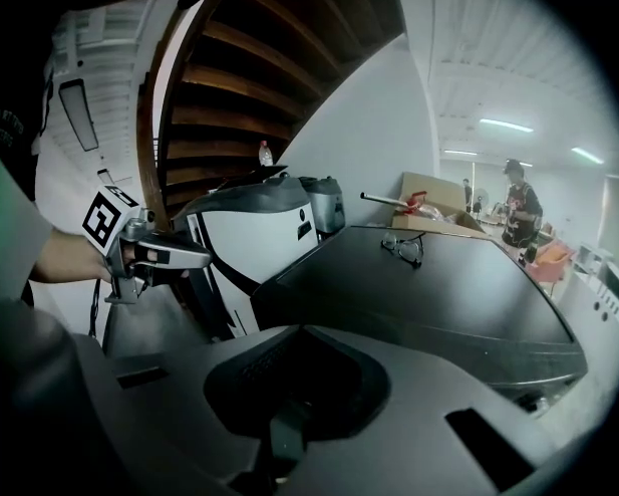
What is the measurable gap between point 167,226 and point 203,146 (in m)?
0.735

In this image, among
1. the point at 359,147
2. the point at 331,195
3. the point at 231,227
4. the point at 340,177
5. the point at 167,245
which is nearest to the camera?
the point at 167,245

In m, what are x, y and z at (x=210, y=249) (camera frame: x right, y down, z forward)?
(-0.380, 0.005, 0.516)

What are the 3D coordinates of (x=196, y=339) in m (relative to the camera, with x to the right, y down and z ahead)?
(-1.110, 0.906, 1.135)

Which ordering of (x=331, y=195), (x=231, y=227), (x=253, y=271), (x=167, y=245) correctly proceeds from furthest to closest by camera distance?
1. (x=331, y=195)
2. (x=253, y=271)
3. (x=231, y=227)
4. (x=167, y=245)

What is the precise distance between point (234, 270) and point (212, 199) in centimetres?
27.7

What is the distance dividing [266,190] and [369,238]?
1.267 feet

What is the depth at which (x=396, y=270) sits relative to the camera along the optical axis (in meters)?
0.293

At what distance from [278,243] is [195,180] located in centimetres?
127.4

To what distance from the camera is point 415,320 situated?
0.170m

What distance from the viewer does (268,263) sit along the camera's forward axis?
0.511m

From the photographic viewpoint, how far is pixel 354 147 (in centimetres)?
127.7

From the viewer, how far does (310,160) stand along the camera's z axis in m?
1.513

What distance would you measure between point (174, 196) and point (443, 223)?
6.853 ft

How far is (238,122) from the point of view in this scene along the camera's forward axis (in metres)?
0.936

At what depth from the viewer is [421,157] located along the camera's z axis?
3.474ft

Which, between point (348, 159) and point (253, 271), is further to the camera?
point (348, 159)

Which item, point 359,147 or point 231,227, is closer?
point 231,227

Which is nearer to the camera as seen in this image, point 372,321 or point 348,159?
point 372,321

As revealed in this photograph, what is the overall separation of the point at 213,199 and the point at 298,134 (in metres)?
1.447

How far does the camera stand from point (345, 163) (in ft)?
4.539

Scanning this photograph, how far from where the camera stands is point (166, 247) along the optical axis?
15.6cm

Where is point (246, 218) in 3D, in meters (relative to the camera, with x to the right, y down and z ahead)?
(-0.200, -0.094, 0.453)
